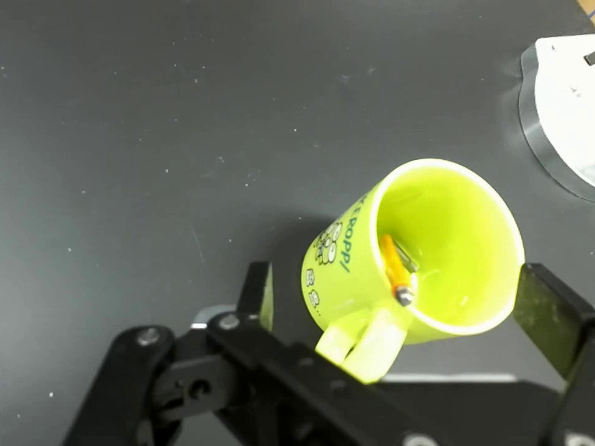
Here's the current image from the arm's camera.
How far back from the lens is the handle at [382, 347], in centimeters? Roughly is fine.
Roughly 19 cm from the viewpoint.
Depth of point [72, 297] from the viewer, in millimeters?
Somewhere near 236 mm.
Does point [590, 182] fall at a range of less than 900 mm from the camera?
yes
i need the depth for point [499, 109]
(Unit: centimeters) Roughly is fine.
Its depth is about 40 cm.
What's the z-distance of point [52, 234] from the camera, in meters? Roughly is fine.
It's about 0.24 m away.
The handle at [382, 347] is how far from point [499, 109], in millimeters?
Just about 290 mm.
